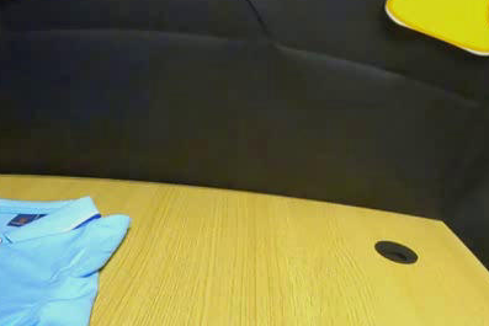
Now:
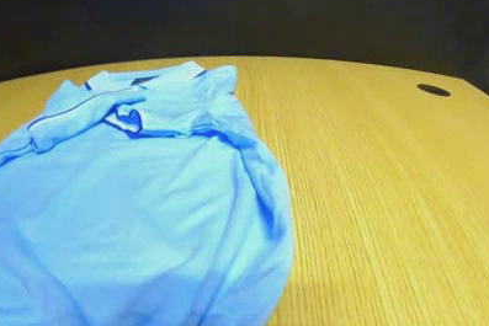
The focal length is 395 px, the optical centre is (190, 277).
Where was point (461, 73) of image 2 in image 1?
[437, 213]
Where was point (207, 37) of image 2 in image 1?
[124, 154]
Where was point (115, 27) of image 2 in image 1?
[19, 131]
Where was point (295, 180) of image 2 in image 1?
out of view
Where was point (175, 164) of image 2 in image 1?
out of view
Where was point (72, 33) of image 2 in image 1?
out of view
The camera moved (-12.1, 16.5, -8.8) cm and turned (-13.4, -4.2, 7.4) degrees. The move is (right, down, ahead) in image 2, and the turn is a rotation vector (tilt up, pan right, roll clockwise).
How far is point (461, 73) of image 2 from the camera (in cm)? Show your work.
In image 1: (437, 213)
Lens distortion: too large to triangulate
Estimated depth: about 53.1 cm
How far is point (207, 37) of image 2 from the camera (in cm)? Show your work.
In image 1: (124, 154)
Lens distortion: too large to triangulate
Estimated depth: about 56.0 cm
